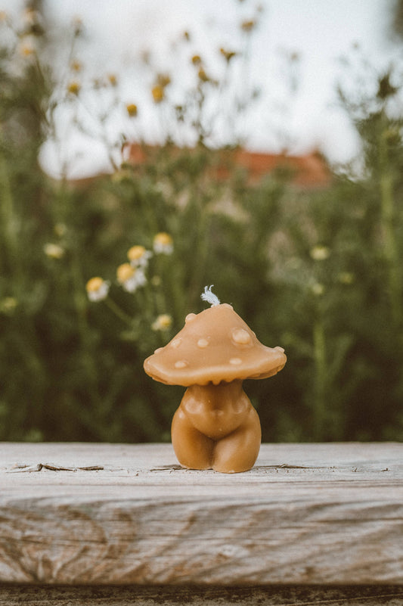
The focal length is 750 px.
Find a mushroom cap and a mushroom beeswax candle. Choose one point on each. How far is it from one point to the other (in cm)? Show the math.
Mushroom cap: pixel (214, 352), depth ≈ 27.9 cm
Mushroom beeswax candle: pixel (215, 388), depth ≈ 28.7 cm
Offset across the image ≈ 1.4 cm
Depth offset = 28.7 − 27.9 = 0.8 cm
Total distance = √(offset across the image² + depth offset²) = √(1.4² + 0.8²) = 1.6 cm
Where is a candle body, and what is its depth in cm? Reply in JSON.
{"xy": [216, 428], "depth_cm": 28.8}
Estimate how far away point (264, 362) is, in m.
0.275
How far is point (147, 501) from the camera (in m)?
0.248
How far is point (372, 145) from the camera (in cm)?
42.0
